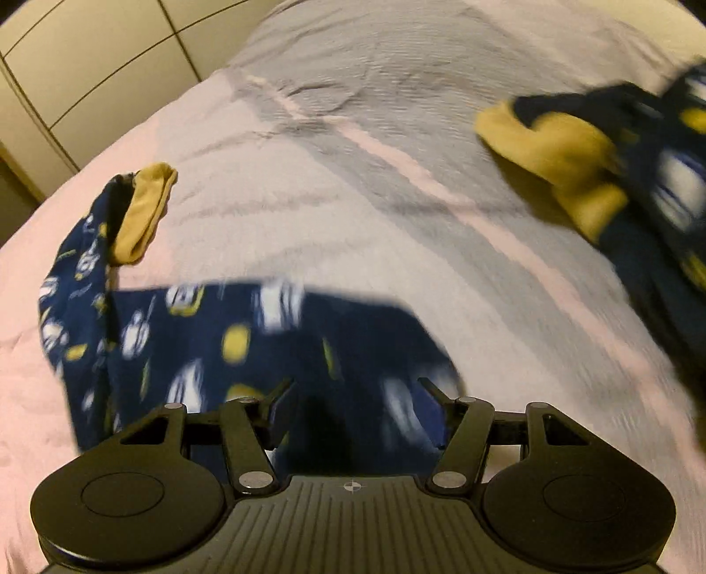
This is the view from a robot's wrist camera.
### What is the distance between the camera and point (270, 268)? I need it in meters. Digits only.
0.251

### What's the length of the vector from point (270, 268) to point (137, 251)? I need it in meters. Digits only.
0.197

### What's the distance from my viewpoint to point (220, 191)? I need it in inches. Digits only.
12.7

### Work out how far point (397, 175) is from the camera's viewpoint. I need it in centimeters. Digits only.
27.9

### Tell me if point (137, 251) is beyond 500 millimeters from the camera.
No

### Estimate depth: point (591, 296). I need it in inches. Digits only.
7.3

